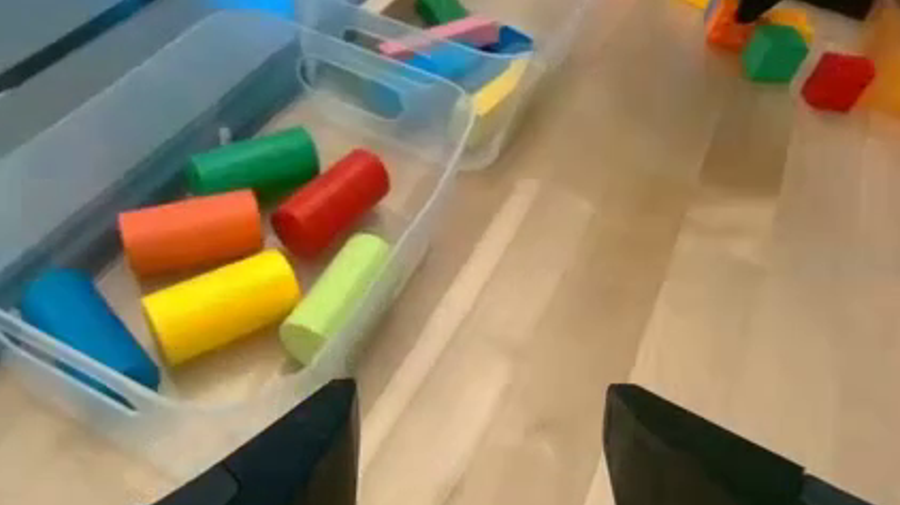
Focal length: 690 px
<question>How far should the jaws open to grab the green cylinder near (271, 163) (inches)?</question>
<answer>Approx. 1.0 inches.</answer>
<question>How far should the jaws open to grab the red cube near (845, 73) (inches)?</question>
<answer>Approx. 1.4 inches.</answer>
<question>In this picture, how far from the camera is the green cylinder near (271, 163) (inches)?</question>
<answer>Approx. 13.4 inches.</answer>
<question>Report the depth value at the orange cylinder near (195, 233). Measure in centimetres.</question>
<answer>Approx. 31.1 centimetres.</answer>
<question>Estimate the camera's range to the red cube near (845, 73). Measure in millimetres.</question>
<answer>Approx. 471 millimetres.</answer>
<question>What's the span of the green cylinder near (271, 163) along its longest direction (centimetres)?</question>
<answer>Approx. 6.5 centimetres.</answer>
